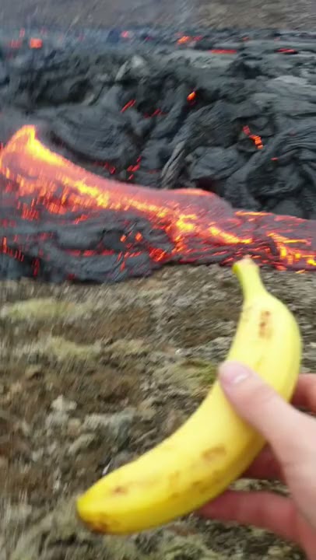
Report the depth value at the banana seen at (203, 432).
57.3 cm
